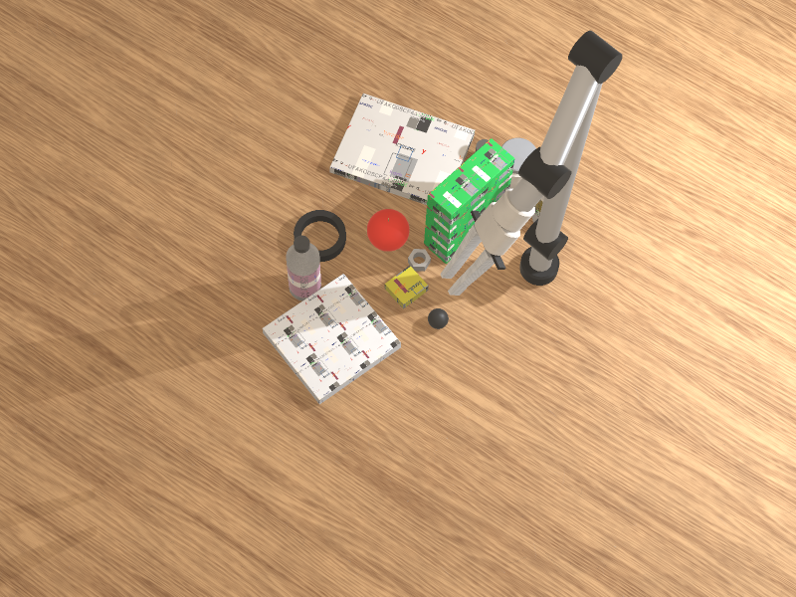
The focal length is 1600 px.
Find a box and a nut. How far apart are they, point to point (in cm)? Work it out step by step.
Box: pixel (406, 287), depth ≈ 307.1 cm
Nut: pixel (419, 254), depth ≈ 311.4 cm
Gap across the image ≈ 6.9 cm
Depth gap = 311.4 − 307.1 = 4.3 cm
Straight-line distance = √(gap across the image² + depth gap²) = √(6.9² + 4.3²) = 8.1 cm
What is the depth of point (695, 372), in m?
3.034
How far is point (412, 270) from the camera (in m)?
3.086
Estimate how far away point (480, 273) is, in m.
2.647
